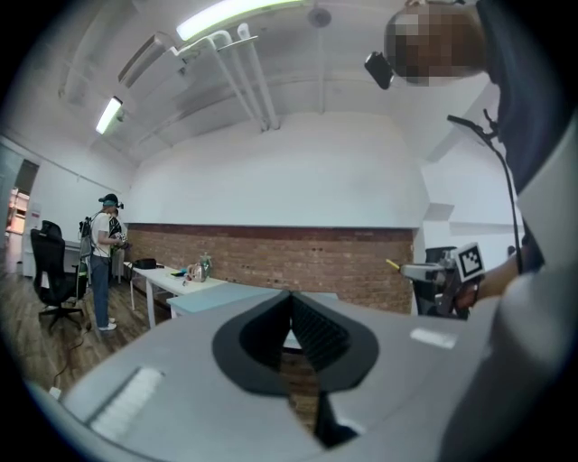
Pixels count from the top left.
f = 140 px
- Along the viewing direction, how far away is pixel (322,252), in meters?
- Roughly 1.35 metres from the viewpoint.
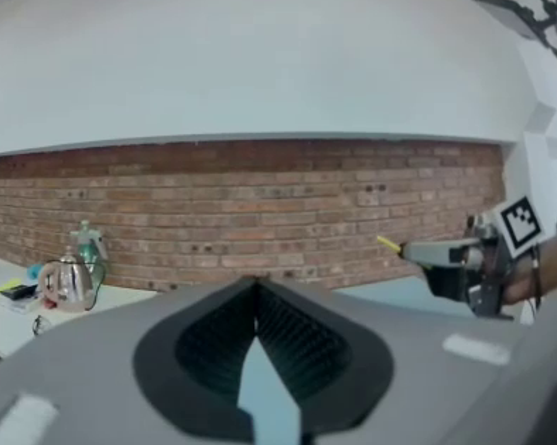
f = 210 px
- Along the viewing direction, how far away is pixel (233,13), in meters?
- Roughly 0.64 metres from the viewpoint.
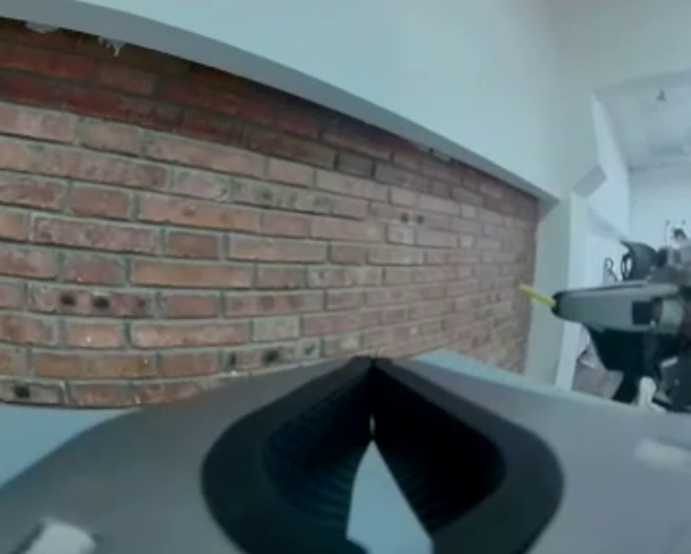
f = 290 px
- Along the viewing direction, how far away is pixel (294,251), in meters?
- Roughly 0.64 metres from the viewpoint.
